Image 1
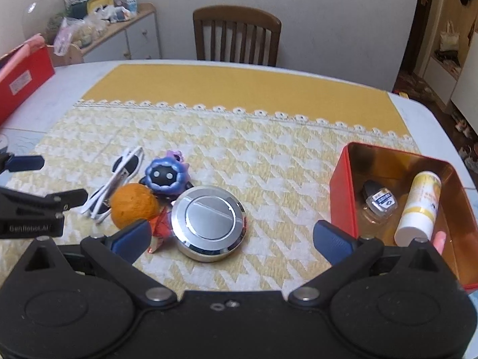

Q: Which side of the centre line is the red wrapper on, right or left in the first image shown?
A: left
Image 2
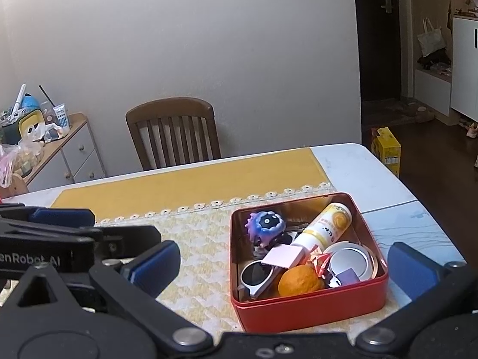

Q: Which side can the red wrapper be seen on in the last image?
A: right
